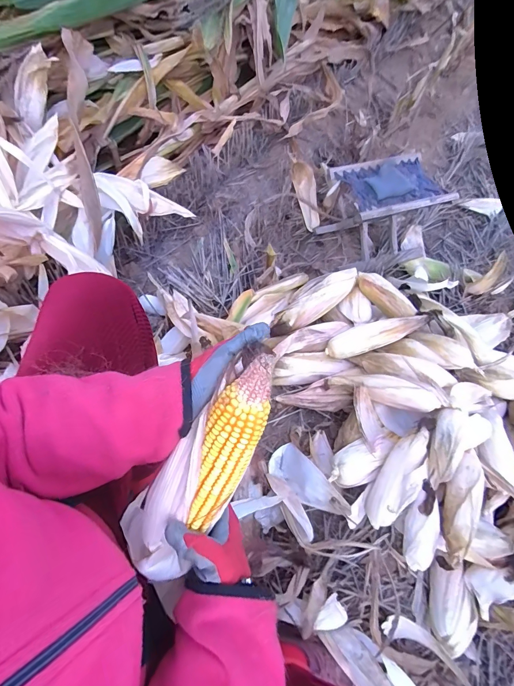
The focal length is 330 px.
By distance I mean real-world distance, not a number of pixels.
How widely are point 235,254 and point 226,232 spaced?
0.080m

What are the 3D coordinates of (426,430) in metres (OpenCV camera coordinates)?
(0.330, 0.170, 0.653)

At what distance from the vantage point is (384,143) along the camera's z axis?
1.403 m

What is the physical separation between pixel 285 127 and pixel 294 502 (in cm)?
122.3

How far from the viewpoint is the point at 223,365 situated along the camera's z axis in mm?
333

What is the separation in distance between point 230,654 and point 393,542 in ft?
1.577

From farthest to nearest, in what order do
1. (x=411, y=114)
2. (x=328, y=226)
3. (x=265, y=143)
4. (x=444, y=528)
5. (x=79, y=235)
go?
(x=411, y=114), (x=265, y=143), (x=328, y=226), (x=79, y=235), (x=444, y=528)

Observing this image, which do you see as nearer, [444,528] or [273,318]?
[444,528]

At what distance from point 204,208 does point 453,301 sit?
0.795 metres

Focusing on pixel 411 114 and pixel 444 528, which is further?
pixel 411 114

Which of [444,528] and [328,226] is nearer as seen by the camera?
[444,528]

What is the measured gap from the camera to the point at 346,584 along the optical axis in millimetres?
611

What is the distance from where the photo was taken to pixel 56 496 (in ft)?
1.038

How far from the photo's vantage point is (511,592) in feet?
1.947

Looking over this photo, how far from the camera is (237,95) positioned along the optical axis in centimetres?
119.7

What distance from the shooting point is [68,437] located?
307 millimetres

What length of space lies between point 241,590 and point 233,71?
1.451 meters

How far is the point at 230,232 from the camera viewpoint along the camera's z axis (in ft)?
3.201

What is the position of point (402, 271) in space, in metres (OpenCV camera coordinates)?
(0.455, -0.223, 1.047)

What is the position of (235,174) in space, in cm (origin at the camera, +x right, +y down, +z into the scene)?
(-7.0, -56.1, 111.8)

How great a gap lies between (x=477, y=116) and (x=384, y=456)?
73.48 inches

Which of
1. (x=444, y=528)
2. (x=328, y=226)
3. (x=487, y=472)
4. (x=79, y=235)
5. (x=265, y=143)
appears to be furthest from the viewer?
(x=265, y=143)

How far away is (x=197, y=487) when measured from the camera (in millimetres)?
304
